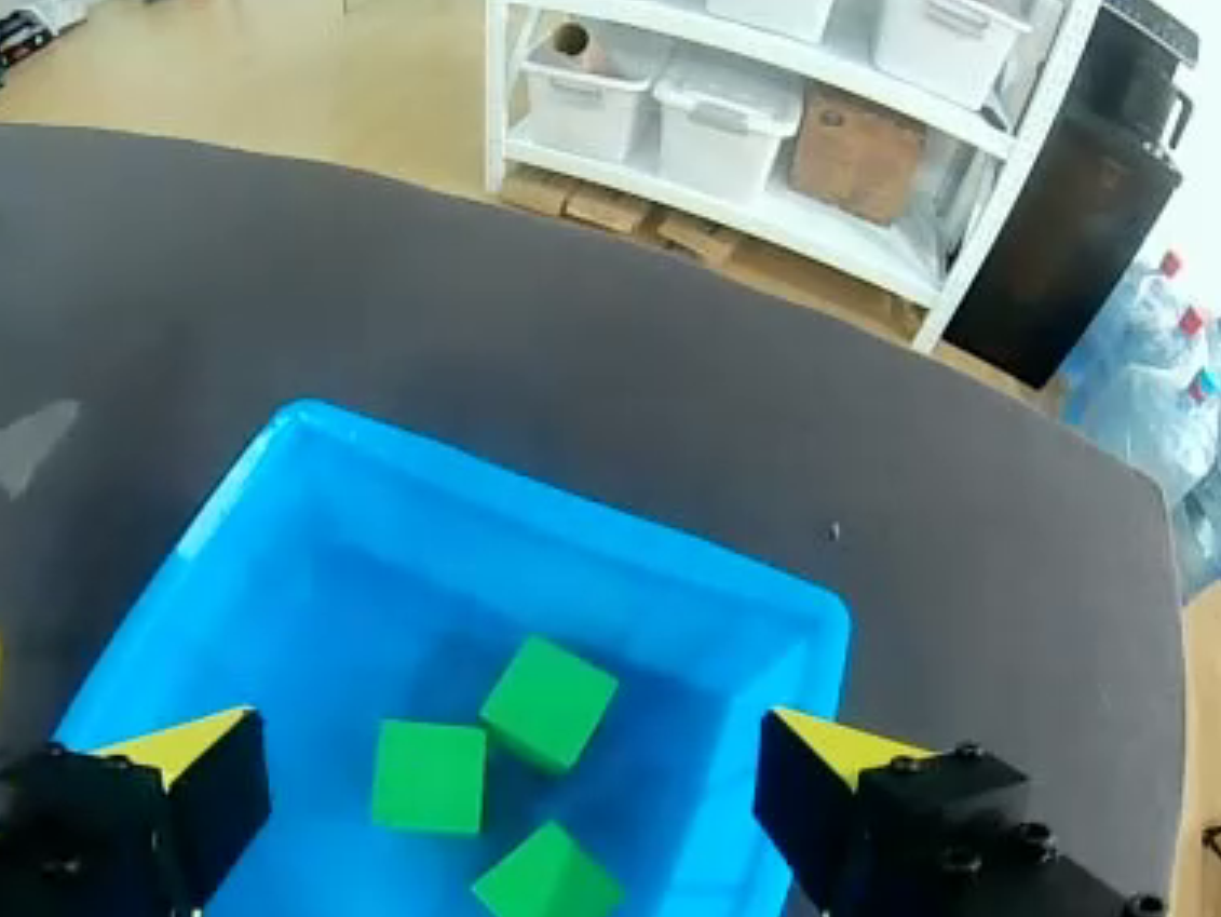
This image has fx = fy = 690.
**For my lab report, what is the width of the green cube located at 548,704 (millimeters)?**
Approx. 30 millimetres

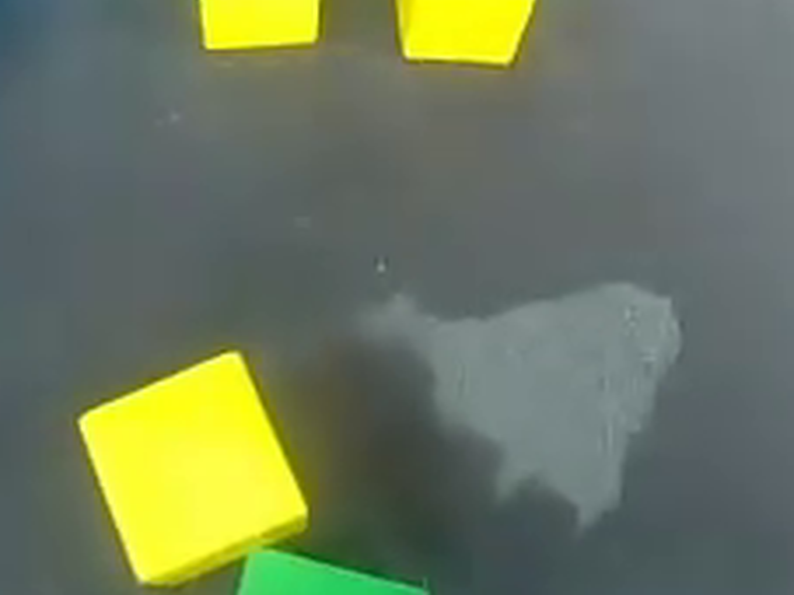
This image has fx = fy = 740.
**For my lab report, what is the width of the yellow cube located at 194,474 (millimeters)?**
Approx. 29 millimetres

